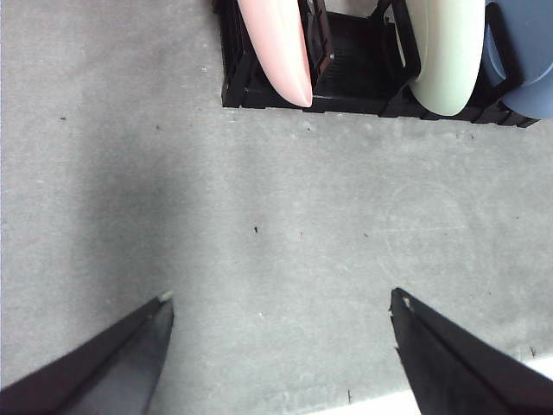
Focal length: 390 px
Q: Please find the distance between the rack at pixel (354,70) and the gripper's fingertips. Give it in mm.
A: 354
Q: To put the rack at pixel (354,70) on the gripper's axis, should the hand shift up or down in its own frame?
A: up
